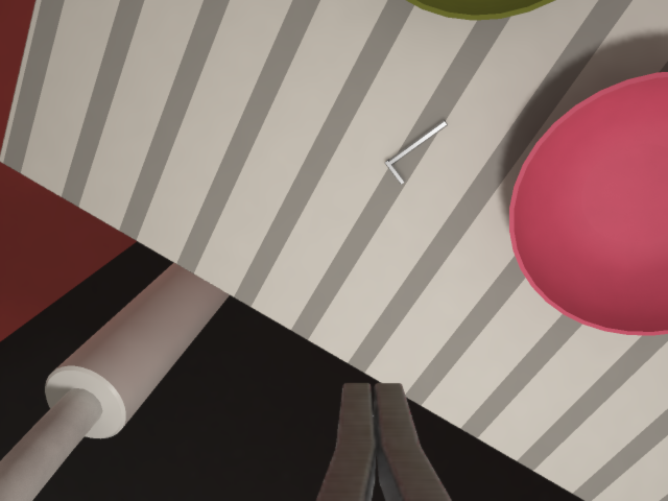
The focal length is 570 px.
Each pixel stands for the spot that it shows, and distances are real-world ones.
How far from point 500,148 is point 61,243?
1.295m

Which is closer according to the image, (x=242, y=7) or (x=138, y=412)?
(x=242, y=7)

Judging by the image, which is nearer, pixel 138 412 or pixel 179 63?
pixel 179 63

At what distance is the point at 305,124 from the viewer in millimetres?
429

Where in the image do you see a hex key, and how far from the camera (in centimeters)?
(410, 148), 41.4 centimeters

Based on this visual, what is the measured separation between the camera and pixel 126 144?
1.533 feet

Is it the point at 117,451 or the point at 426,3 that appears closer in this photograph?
the point at 426,3

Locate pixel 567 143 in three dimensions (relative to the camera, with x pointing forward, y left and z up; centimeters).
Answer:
(37.9, -15.5, 7.1)

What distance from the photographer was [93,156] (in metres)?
0.478

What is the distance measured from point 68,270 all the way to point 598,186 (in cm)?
136.5

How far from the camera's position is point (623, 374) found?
1.491 feet

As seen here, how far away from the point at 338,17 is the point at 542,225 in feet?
0.669

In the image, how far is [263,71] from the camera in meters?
0.419

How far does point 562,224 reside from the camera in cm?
41.0

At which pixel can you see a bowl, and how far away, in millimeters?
[600, 210], 403 millimeters

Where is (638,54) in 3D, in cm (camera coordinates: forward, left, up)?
(36.4, -19.4, 12.5)

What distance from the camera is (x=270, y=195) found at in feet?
1.503

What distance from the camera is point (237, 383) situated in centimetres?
86.7

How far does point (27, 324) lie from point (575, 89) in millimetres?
726
